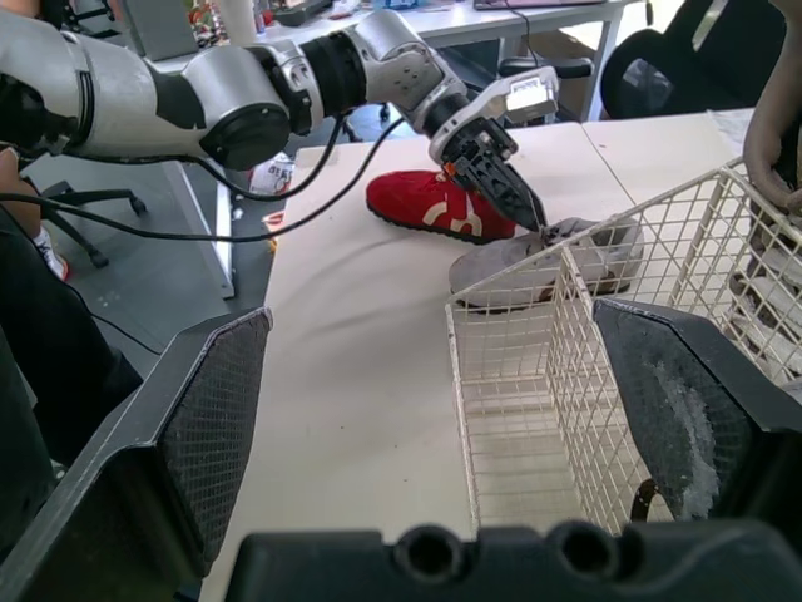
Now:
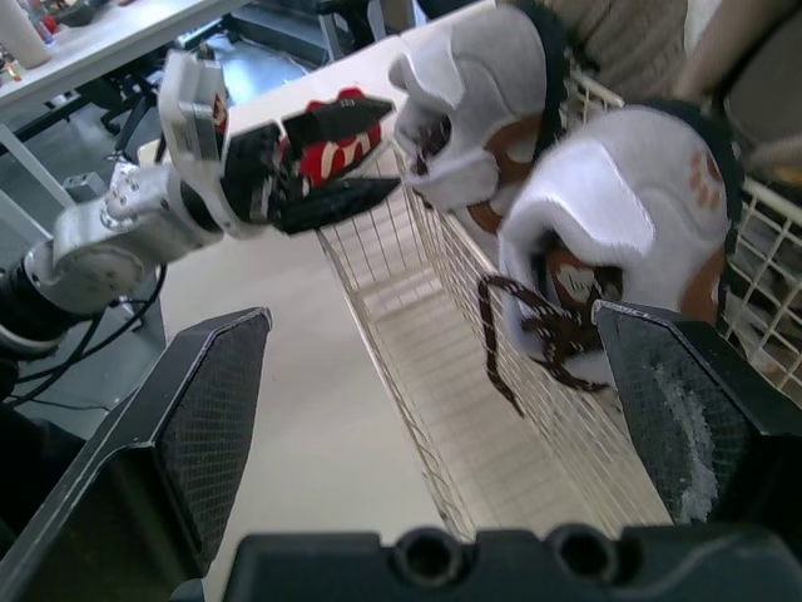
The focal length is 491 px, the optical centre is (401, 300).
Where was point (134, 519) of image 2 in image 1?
on the gripper
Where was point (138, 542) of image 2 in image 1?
on the gripper
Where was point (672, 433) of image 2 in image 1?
on the gripper
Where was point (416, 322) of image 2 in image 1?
[510, 431]
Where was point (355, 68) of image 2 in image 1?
[527, 140]
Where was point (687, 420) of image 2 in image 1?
on the gripper
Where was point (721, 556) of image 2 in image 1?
on the gripper
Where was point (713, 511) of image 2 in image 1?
on the gripper
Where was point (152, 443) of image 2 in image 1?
on the gripper
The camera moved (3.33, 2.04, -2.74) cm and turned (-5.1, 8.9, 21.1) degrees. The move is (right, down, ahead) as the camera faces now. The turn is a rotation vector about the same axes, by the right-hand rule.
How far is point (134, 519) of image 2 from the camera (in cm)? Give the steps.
Match in image 1: it moves with the camera, so can't triangulate
Depth by eye ~ 6.1 cm
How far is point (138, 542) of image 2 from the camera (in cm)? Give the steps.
Match in image 1: it moves with the camera, so can't triangulate
Depth by eye ~ 6.1 cm
